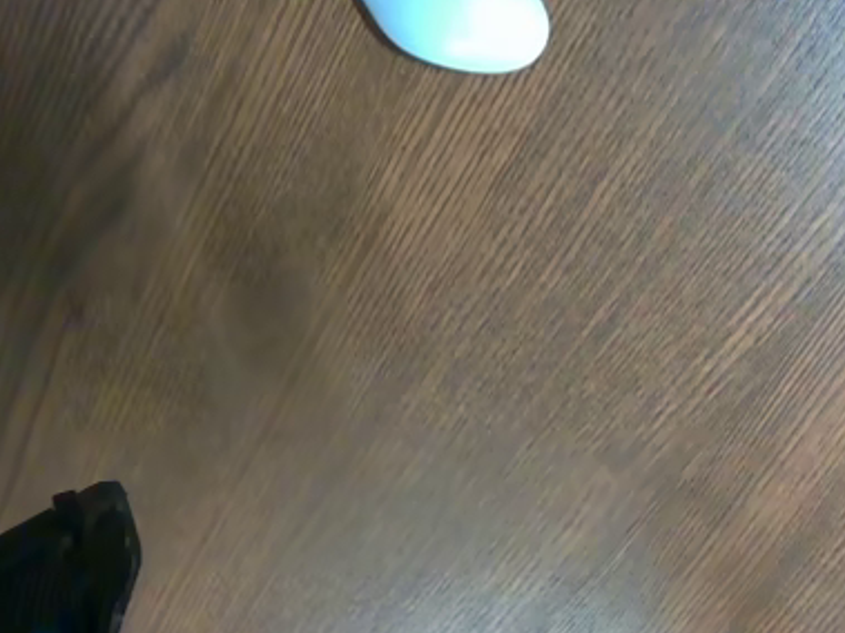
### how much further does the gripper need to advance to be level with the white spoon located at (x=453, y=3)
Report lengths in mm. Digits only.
129

